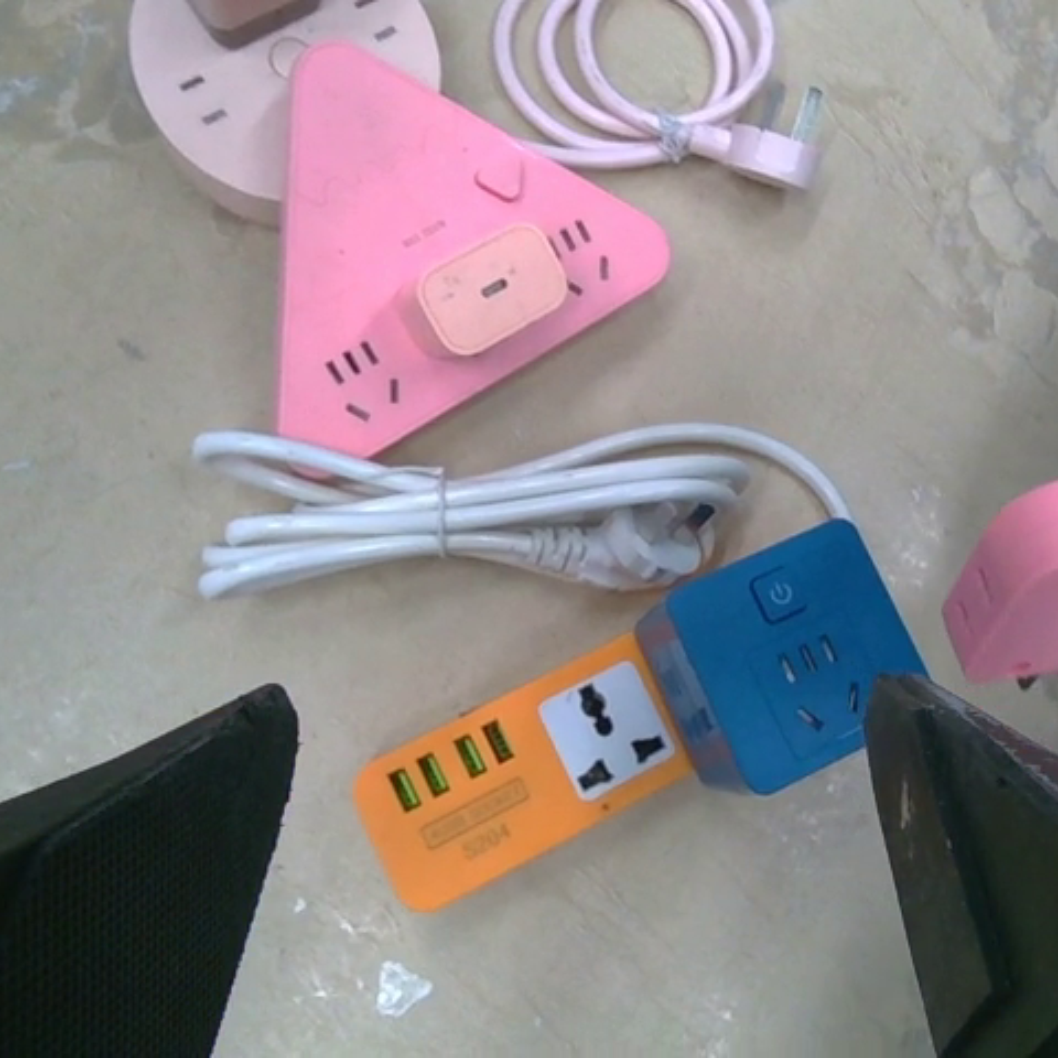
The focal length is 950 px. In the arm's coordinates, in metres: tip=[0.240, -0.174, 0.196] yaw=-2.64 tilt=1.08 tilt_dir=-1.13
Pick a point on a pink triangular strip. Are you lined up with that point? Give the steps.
Pink triangular strip: at (382, 265)
Spot straight below the gripper: (555, 728)
Error right in the image ≈ -0.059 m
Error up in the image ≈ 0.143 m
Image right, in the arm's axes = (cos(yaw), sin(yaw)) = (cos(-2.64), sin(-2.64)) = (-0.877, -0.481)
Image up, in the arm's axes = (-sin(yaw), cos(yaw)) = (0.481, -0.877)
Move = error right · image right + error up · image up = -0.059 · (-0.877, -0.481) + 0.143 · (0.481, -0.877) = (0.121, -0.097) m
Goal = tip + move = (0.240, -0.174) + (0.121, -0.097) = (0.361, -0.271) m
Distance to move = √(0.121² + (-0.097)²) = 0.155 m
Lined up (within 0.02 m)? 0.155 ≥ 0.02, so no
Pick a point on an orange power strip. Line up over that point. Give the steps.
Orange power strip: at (516, 774)
Spot straight below the gripper: (555, 728)
Error right in the image ≈ -0.012 m
Error up in the image ≈ -0.013 m
Image right, in the arm's axes = (cos(yaw), sin(yaw)) = (cos(-2.64), sin(-2.64)) = (-0.877, -0.481)
Image up, in the arm's axes = (-sin(yaw), cos(yaw)) = (0.481, -0.877)
Move = error right · image right + error up · image up = -0.012 · (-0.877, -0.481) + (-0.013) · (0.481, -0.877) = (0.004, 0.017) m
Goal = tip + move = (0.240, -0.174) + (0.004, 0.017) = (0.244, -0.157) m
Distance to move = √(0.004² + 0.017²) = 0.017 m
Already lined up (within 0.02 m)? 0.017 < 0.02, so yes
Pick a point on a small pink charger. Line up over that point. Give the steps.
Small pink charger: at (490, 292)
Spot straight below the gripper: (555, 728)
Error right in the image ≈ -0.024 m
Error up in the image ≈ 0.121 m
Image right, in the arm's axes = (cos(yaw), sin(yaw)) = (cos(-2.64), sin(-2.64)) = (-0.877, -0.481)
Image up, in the arm's axes = (-sin(yaw), cos(yaw)) = (0.481, -0.877)
Move = error right · image right + error up · image up = -0.024 · (-0.877, -0.481) + 0.121 · (0.481, -0.877) = (0.079, -0.095) m
Goal = tip + move = (0.240, -0.174) + (0.079, -0.095) = (0.319, -0.269) m
Distance to move = √(0.079² + (-0.095)²) = 0.124 m
Already lined up (within 0.02 m)? 0.124 ≥ 0.02, so no
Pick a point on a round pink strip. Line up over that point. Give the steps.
Round pink strip: at (192, 98)
Spot straight below the gripper: (555, 728)
Error right in the image ≈ -0.125 m
Error up in the image ≈ 0.202 m
Image right, in the arm's axes = (cos(yaw), sin(yaw)) = (cos(-2.64), sin(-2.64)) = (-0.877, -0.481)
Image up, in the arm's axes = (-sin(yaw), cos(yaw)) = (0.481, -0.877)
Move = error right · image right + error up · image up = -0.125 · (-0.877, -0.481) + 0.202 · (0.481, -0.877) = (0.207, -0.117) m
Goal = tip + move = (0.240, -0.174) + (0.207, -0.117) = (0.447, -0.291) m
Distance to move = √(0.207² + (-0.117)²) = 0.238 m
Already lined up (within 0.02 m)? 0.238 ≥ 0.02, so no
